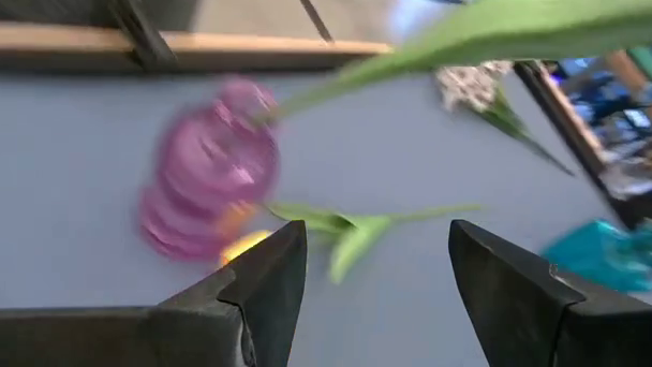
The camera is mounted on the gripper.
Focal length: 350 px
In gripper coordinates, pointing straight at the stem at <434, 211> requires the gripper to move down.
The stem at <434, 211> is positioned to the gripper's right.
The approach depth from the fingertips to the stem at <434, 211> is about 10 inches.
